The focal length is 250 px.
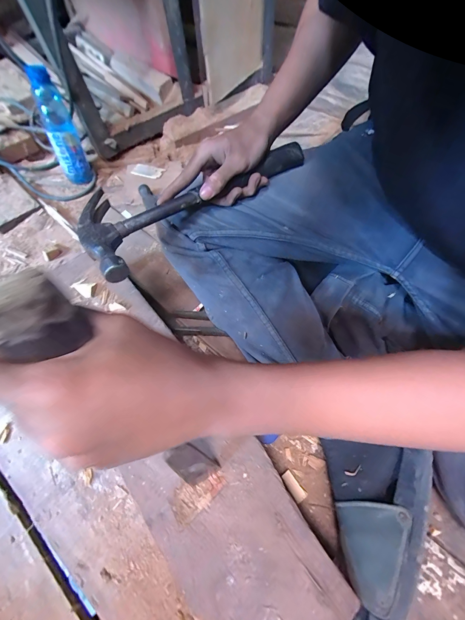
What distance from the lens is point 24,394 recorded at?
108mm

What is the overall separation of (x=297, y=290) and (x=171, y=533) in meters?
0.319

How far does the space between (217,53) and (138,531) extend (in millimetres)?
938

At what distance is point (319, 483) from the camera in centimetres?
34.9

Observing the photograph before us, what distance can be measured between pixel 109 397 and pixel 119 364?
0.015 meters

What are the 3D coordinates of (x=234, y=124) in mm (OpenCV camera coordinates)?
(5, -547, 742)

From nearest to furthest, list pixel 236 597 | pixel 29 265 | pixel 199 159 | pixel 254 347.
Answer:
pixel 236 597 → pixel 199 159 → pixel 254 347 → pixel 29 265

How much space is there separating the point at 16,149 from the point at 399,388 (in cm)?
90.6

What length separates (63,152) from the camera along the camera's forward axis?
22.12 inches

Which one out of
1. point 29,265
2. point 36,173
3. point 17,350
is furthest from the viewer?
point 36,173

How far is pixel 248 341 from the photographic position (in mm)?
370

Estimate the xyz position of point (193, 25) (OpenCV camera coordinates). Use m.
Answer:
(-0.093, -0.673, 0.597)

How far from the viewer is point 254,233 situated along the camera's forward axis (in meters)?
0.352

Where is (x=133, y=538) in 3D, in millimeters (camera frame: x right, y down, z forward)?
(-127, 293, 323)

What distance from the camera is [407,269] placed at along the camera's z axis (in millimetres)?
318

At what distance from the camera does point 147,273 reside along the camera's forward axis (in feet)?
1.694

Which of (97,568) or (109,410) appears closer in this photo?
(109,410)

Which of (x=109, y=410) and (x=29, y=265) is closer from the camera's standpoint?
(x=109, y=410)

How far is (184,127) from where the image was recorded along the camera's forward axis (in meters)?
0.683

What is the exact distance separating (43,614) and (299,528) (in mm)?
317

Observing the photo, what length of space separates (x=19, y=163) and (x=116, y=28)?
49.2 centimetres

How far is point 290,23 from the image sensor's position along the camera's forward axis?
128.3cm
